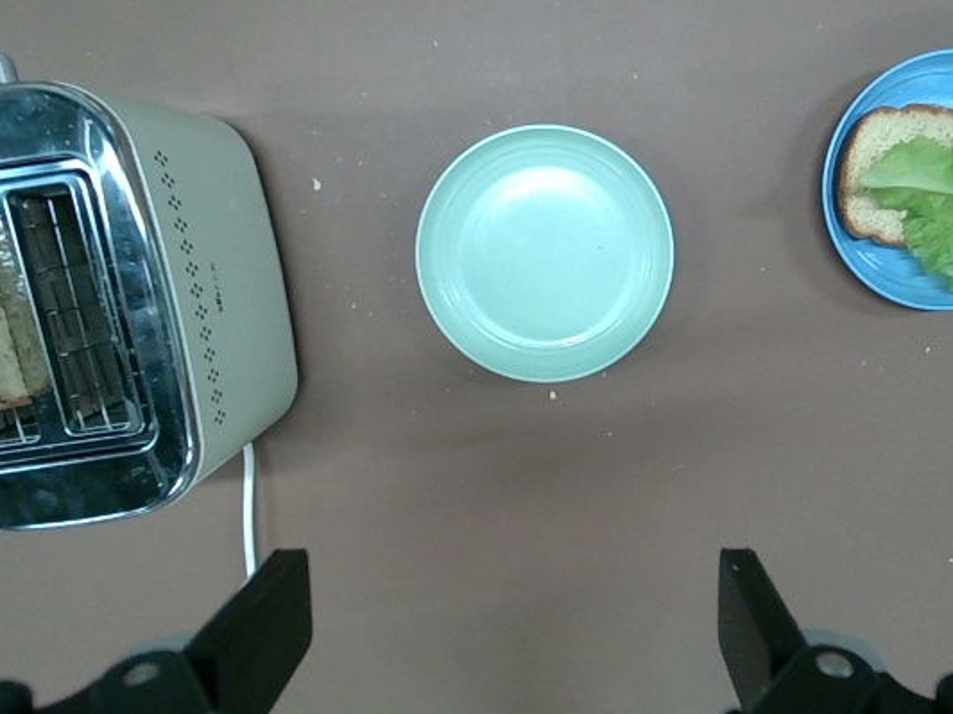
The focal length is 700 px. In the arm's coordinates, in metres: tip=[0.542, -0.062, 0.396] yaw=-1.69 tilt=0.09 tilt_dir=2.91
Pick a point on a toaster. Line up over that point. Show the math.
Toaster: at (131, 247)
Spot straight below the gripper: (553, 290)
Error right in the image ≈ -0.224 m
Error up in the image ≈ 0.057 m
Image right, in the arm's axes = (cos(yaw), sin(yaw)) = (cos(-1.69), sin(-1.69)) = (-0.119, -0.993)
Image up, in the arm's axes = (-sin(yaw), cos(yaw)) = (0.993, -0.119)
Move = error right × image right + error up × image up = -0.224 × (-0.119, -0.993) + 0.057 × (0.993, -0.119) = (0.083, 0.216) m
Target = tip + move = (0.542, -0.062) + (0.083, 0.216) = (0.625, 0.154) m
Length of the move = √(0.083² + 0.216²) = 0.231 m
Lined up before moving (within 0.02 m)? 0.231 ≥ 0.02, so no
